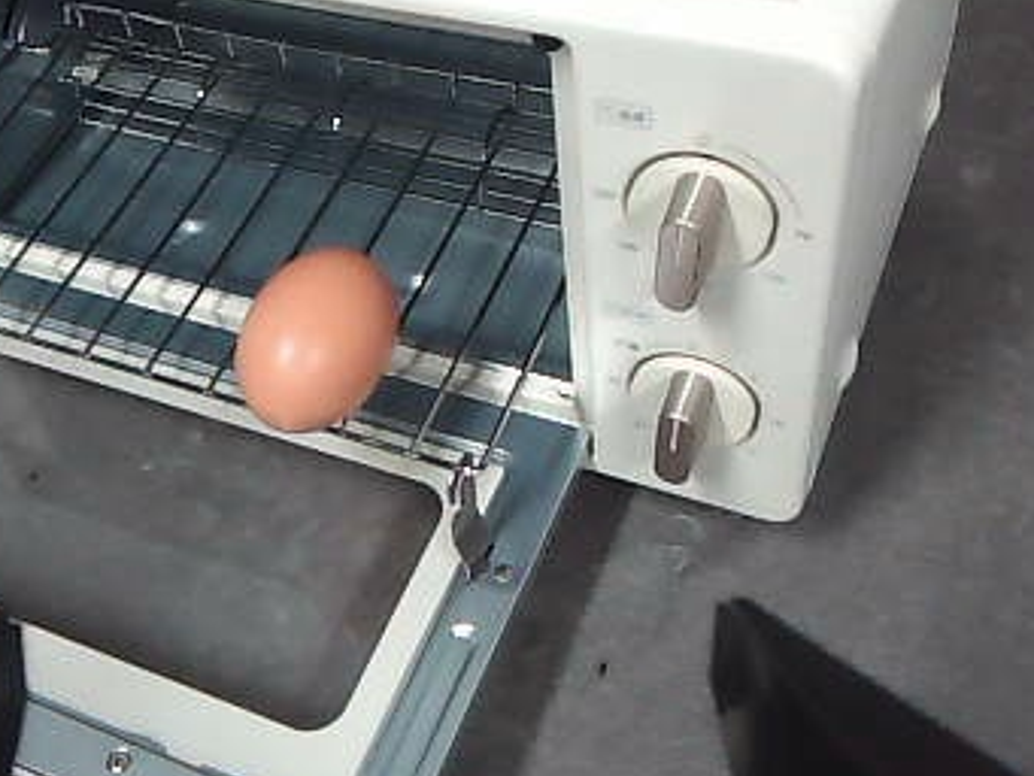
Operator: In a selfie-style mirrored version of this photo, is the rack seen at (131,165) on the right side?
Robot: Yes.
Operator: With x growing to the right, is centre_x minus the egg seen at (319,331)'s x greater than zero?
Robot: Yes.
